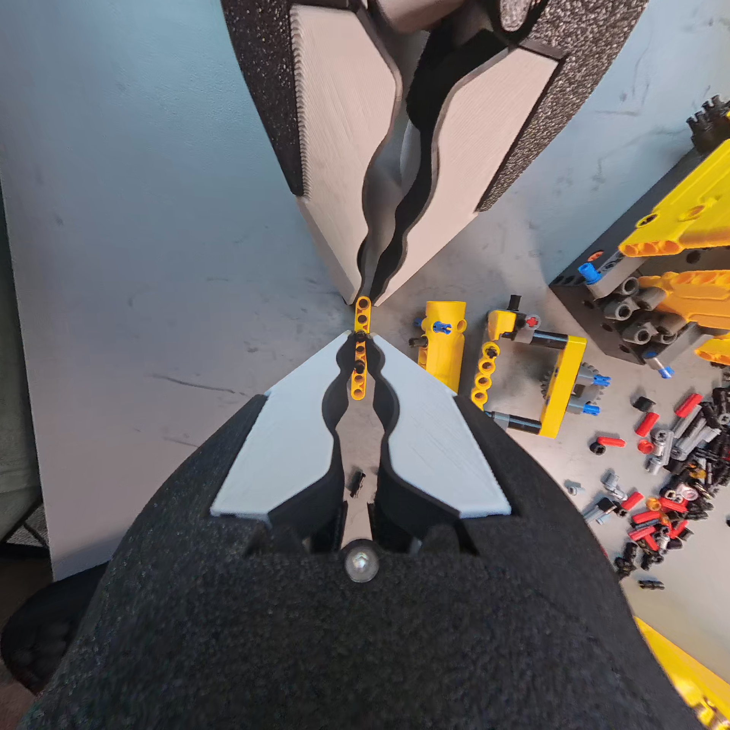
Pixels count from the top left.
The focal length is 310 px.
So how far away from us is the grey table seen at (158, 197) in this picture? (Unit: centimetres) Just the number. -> 14.3
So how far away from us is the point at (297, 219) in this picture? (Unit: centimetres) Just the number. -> 14.9
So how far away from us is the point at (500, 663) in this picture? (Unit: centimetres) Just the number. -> 4.1
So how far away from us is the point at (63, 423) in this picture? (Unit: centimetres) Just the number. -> 17.0
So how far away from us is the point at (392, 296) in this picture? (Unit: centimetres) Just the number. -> 16.2
